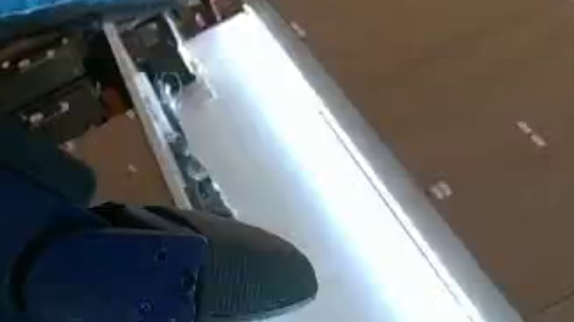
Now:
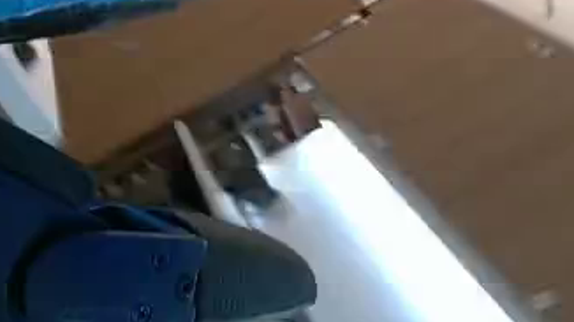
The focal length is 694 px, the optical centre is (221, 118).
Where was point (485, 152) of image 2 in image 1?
[402, 47]
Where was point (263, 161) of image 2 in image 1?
[182, 43]
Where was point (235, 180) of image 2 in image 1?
[150, 56]
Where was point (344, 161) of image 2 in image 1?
[263, 48]
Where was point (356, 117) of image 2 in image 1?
[278, 5]
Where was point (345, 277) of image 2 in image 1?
[257, 162]
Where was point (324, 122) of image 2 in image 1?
[246, 6]
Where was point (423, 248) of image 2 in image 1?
[334, 138]
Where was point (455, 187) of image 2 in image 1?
[370, 80]
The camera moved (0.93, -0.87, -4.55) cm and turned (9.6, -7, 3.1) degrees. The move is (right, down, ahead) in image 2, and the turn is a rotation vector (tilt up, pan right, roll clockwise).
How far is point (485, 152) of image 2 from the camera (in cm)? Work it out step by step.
In image 1: (402, 47)
Lens distortion: small
Without the rotation = (402, 47) rotated by (-9.6, 7, -3.1) degrees = (494, 151)
Shift in x = 494 - 485 = 9 px, too small to triangulate
Depth ≈ 232.6 cm
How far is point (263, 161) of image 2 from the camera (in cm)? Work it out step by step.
In image 1: (182, 43)
Lens distortion: small
Without the rotation = (182, 43) rotated by (-9.6, 7, -3.1) degrees = (266, 160)
Shift in x = 266 - 263 = 3 px, too small to triangulate
Depth ≈ 318.9 cm
